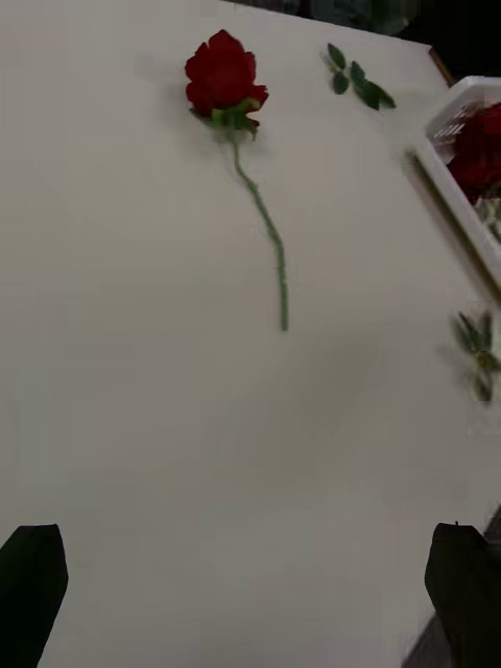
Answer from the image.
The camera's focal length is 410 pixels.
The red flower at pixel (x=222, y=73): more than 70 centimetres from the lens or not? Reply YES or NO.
NO.

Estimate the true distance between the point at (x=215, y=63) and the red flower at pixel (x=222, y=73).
1.1 centimetres.

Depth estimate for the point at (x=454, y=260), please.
61.3 centimetres.

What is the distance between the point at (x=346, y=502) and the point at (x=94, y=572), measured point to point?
21.2 centimetres.

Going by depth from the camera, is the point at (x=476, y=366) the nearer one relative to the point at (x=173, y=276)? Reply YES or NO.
NO.

